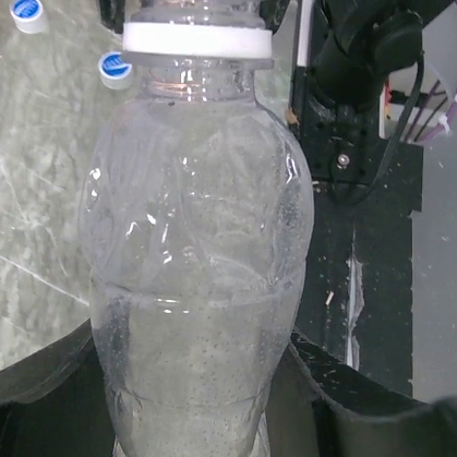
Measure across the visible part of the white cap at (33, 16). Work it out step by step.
Real size ≈ 3.0 cm
Edge pixels: (12, 16), (46, 16)
Apparent size = 46 - 12 = 34 px
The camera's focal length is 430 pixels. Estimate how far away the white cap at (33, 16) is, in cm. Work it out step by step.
Depth = focal length · real size / apparent size = 430 · 3.0 / 34 = 37.9 cm
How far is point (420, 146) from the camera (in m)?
0.39
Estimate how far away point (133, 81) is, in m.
0.40
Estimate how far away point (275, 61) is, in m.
0.41
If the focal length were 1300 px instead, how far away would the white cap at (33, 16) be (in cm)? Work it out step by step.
Depth = focal length · real size / apparent size = 1300 · 3.0 / 34 = 114.7 cm
